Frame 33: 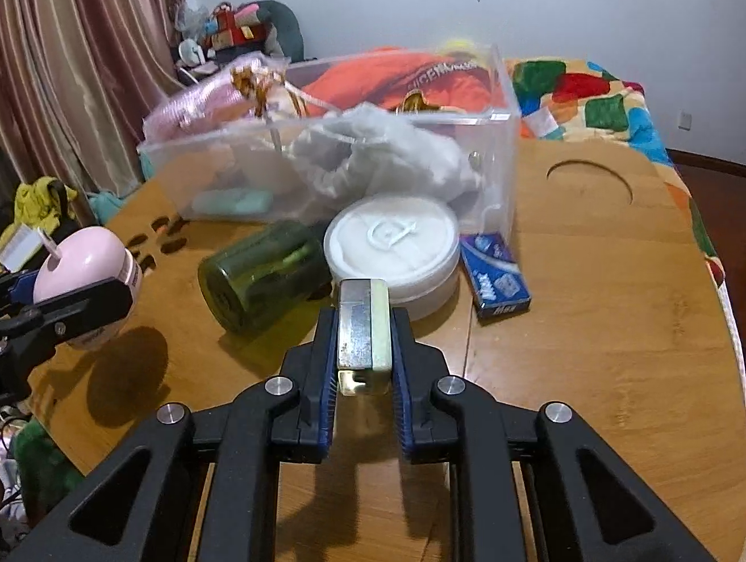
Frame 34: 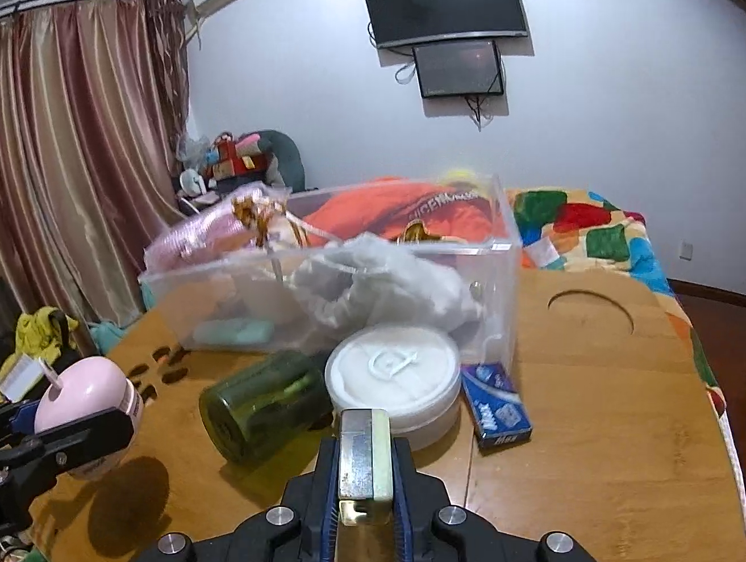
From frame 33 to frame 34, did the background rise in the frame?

no

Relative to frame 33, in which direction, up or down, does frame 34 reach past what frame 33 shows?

up

